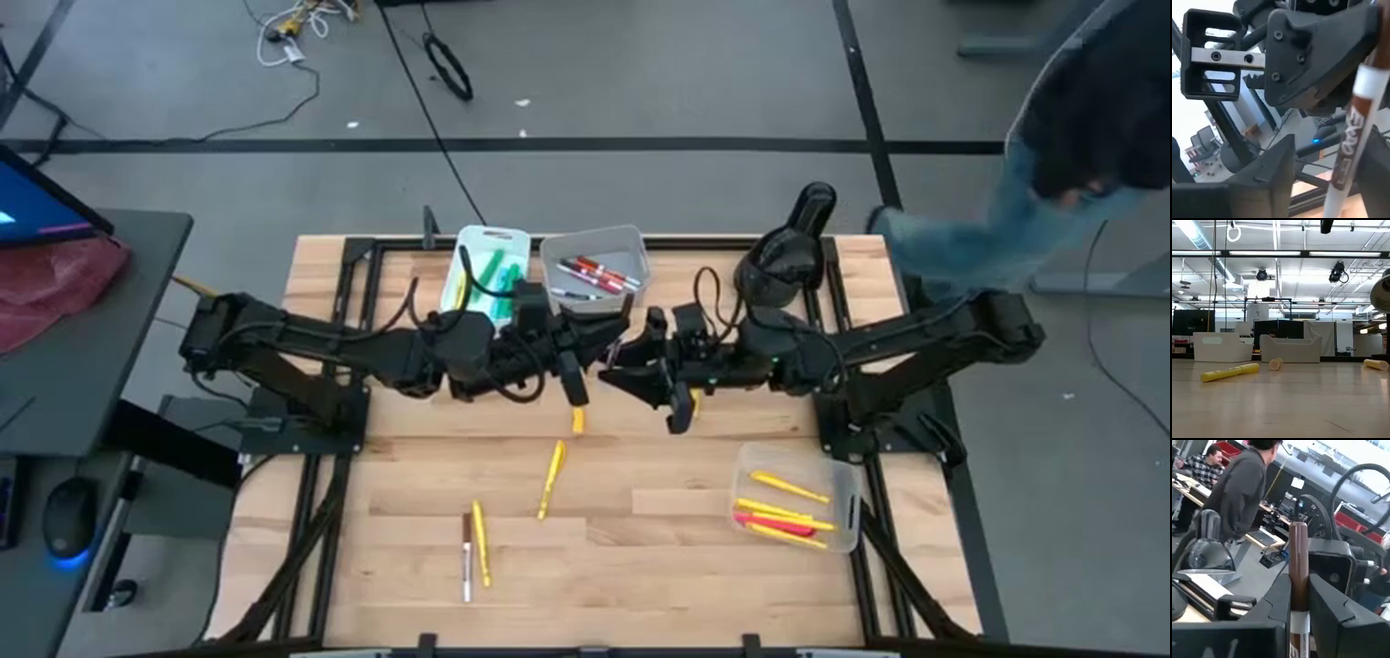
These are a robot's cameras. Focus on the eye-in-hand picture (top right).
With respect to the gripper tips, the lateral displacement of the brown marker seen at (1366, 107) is 12 millimetres to the right.
